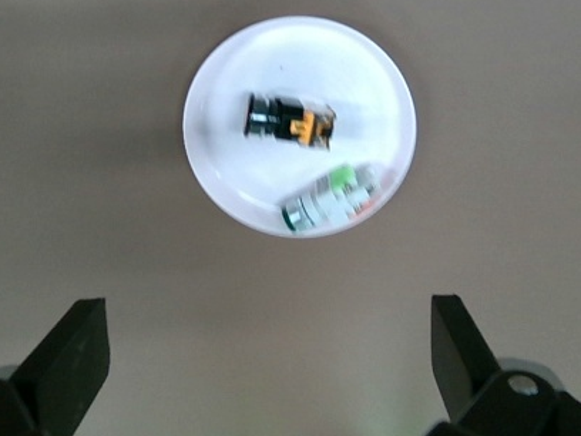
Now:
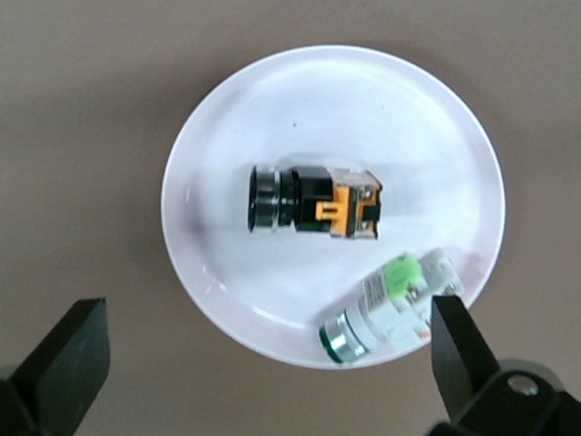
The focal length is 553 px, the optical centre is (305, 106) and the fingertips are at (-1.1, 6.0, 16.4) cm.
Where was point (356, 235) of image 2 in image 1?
[315, 146]
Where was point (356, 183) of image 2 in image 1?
[319, 112]
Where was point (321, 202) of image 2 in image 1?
[294, 121]
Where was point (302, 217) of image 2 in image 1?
[281, 130]
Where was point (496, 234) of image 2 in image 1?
[407, 157]
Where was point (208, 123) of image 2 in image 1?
[221, 61]
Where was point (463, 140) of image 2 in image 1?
[394, 92]
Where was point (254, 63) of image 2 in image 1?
[258, 23]
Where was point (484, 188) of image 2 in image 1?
[403, 126]
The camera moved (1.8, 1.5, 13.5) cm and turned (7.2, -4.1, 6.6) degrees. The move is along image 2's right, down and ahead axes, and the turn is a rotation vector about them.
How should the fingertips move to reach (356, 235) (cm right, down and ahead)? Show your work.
Match in image 1: (315, 146)
Lens distortion: small
Without the rotation = (315, 146) rotated by (-7.2, 4.1, -6.6) degrees = (364, 213)
Shift in y = 213 − 235 = -22 px
Pixels from centre = 213 − 106 = 107 px
Depth = (focal length × move down − pixels from centre × move ahead) ÷ shift = (553 × 1.5 − 107 × 13.5) ÷ (-22) = (829.5 − 1444.5) ÷ (-22) = -615 ÷ (-22) = 28.0 cm
Right of the camera = (x − centre x) × depth ÷ focal length = (356 − 305) × 28.0 ÷ 553 = 2.6 cm
Down from the camera = (y − centre y) × depth ÷ focal length = (235 − 106) × 28.0 ÷ 553 = 6.5 cm
Offset = (right, down, depth) − fingertips = (2.6, 6.5, 28.0) − (-1.1, 6.0, 16.4) = (3.7, 0.5, 11.6) cm
Between the fingers? no
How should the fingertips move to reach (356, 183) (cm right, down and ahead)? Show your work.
Match in image 1: (319, 112)
Lens distortion: small
Without the rotation = (319, 112) rotated by (-7.2, 4.1, -6.6) degrees = (364, 178)
Shift in x = 364 − 356 = 8 px, too small to triangulate
Estimated depth ≈ 27.9 cm
Right of the camera = (x − centre x) × depth ÷ focal length = (356 − 305) × 27.9 ÷ 553 = 2.6 cm
Down from the camera = (y − centre y) × depth ÷ focal length = (183 − 106) × 27.9 ÷ 553 = 3.9 cm
Offset = (right, down, depth) − fingertips = (2.6, 3.9, 27.9) − (-1.1, 6.0, 16.4) = (3.7, -2.1, 11.5) cm
Between the fingers? no
